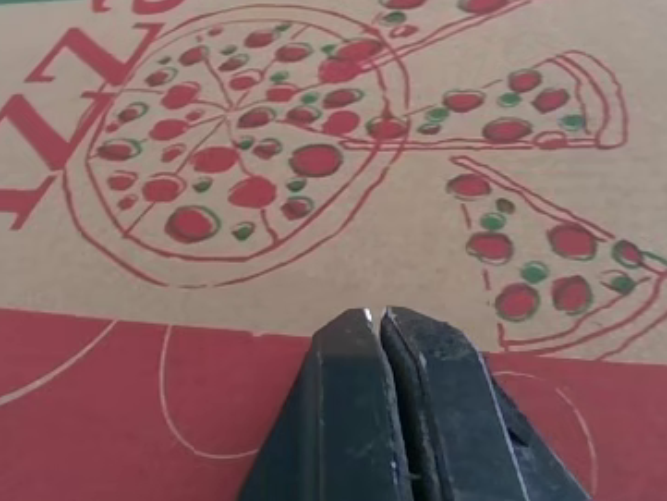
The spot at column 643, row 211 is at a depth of 11.4 centimetres.
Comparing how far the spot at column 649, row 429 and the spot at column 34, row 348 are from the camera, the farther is the spot at column 34, row 348.
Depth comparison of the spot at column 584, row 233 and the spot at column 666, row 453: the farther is the spot at column 584, row 233.
